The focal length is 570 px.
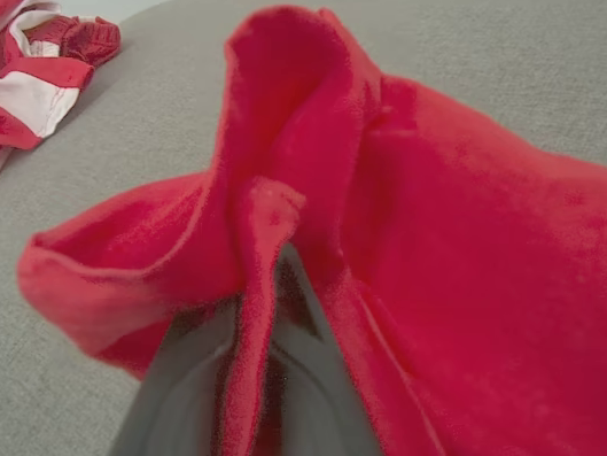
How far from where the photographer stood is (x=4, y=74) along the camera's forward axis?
399mm

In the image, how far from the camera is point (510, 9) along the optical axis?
0.28 meters

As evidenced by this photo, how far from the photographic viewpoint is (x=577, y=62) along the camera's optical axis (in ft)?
0.76

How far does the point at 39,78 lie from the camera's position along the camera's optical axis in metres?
0.39

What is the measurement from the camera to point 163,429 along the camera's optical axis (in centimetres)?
6.9

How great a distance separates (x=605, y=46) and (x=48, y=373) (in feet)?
0.88

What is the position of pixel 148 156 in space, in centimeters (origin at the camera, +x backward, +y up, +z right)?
(-30.8, 4.0, -8.6)

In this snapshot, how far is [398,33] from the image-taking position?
0.989 feet

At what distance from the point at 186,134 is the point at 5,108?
18.2cm

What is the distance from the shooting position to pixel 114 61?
1.477ft

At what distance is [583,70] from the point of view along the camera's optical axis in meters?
0.23

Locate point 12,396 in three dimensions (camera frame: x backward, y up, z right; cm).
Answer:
(-23.1, -7.3, -12.5)

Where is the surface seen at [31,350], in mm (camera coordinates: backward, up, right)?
(-243, -55, -122)

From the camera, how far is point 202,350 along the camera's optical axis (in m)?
0.08
